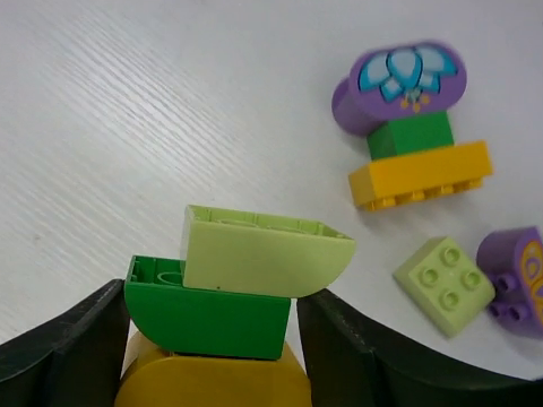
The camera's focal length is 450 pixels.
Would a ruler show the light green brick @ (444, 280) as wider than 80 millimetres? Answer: no
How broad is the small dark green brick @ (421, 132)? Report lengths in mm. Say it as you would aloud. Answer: seventeen millimetres
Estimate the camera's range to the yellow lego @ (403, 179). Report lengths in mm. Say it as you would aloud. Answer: two hundred twenty-three millimetres
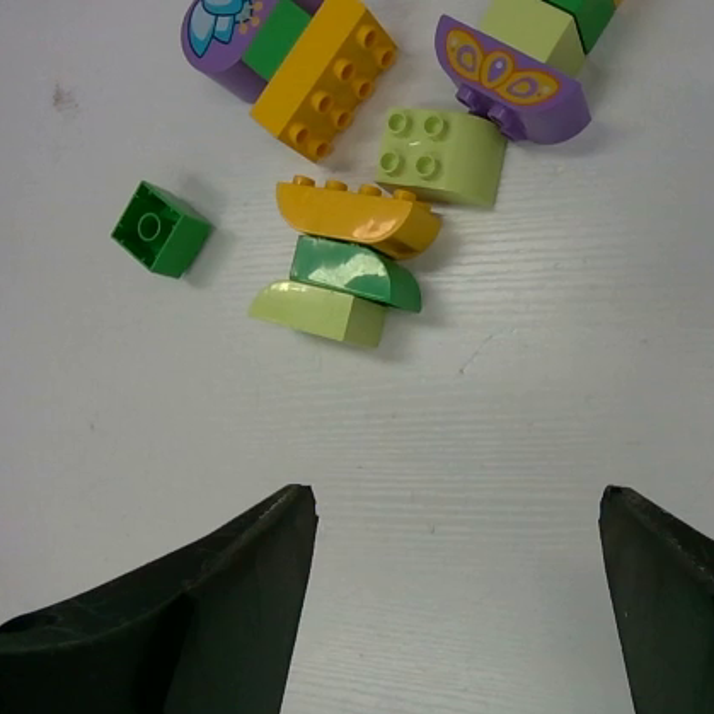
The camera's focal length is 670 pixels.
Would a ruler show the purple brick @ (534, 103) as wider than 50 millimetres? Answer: no
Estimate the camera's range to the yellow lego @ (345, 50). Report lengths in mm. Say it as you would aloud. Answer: two hundred sixty-nine millimetres
